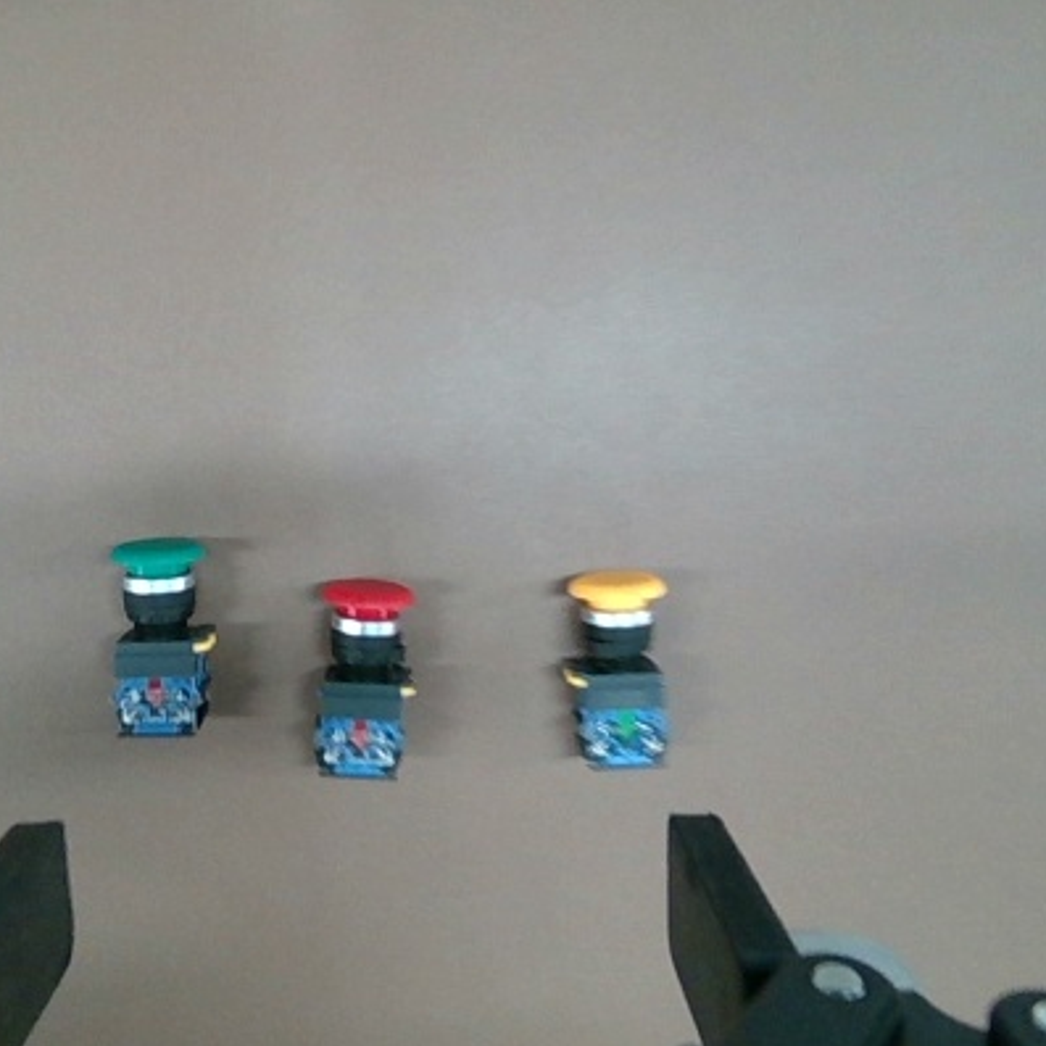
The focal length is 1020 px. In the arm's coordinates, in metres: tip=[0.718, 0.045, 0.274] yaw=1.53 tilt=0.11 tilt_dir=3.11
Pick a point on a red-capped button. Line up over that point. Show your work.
Red-capped button: pixel (357, 599)
Where the gripper would land: (404, 611)
Gap right in the picture: about -0.019 m
Gap up in the picture: about 0.004 m
Picture right, in the arm's axes = (cos(yaw), sin(yaw)) = (cos(1.53), sin(1.53)) = (0.041, 0.999)
Picture up, in the arm's axes = (-sin(yaw), cos(yaw)) = (-0.999, 0.041)
Move = gap right * picture right + gap up * picture up = -0.019 * (0.041, 0.999) + 0.004 * (-0.999, 0.041) = (-0.005, -0.019) m
Target = tip + move = (0.718, 0.045) + (-0.005, -0.019) = (0.713, 0.026) m
Distance to move = sqrt((-0.005)^2 + (-0.019)^2) = 0.01965 m
Lined up to begin with (within 0.02 m)? 0.01965 < 0.02, so yes
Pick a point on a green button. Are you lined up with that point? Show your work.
Green button: pixel (169, 554)
Where the gripper would land: (404, 611)
Gap right in the picture: about -0.093 m
Gap up in the picture: about 0.024 m
Picture right, in the arm's axes = (cos(yaw), sin(yaw)) = (cos(1.53), sin(1.53)) = (0.041, 0.999)
Picture up, in the arm's axes = (-sin(yaw), cos(yaw)) = (-0.999, 0.041)
Move = gap right * picture right + gap up * picture up = -0.093 * (0.041, 0.999) + 0.024 * (-0.999, 0.041) = (-0.028, -0.092) m
Target = tip + move = (0.718, 0.045) + (-0.028, -0.092) = (0.690, -0.047) m
Distance to move = sqrt((-0.028)^2 + (-0.092)^2) = 0.096 m
Lined up (within 0.02 m)? 0.096 >= 0.02, so no
